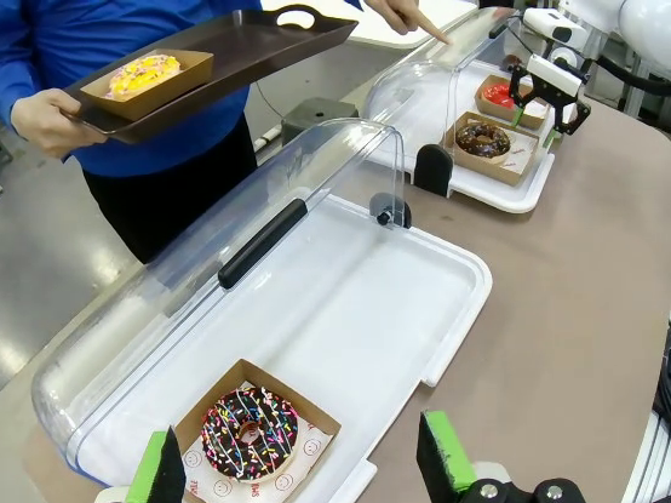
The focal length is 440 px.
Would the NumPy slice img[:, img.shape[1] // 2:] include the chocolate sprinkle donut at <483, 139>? Yes
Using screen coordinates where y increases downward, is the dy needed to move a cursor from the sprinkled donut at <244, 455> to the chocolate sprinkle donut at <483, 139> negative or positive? Negative
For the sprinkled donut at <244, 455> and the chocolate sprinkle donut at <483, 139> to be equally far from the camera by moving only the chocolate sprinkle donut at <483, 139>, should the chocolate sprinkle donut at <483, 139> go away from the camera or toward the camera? Toward the camera
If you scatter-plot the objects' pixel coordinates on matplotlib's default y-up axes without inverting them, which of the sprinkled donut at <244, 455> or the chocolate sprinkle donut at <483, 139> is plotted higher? The sprinkled donut
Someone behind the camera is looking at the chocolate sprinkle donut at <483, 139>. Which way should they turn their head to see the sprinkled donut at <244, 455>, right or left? Left
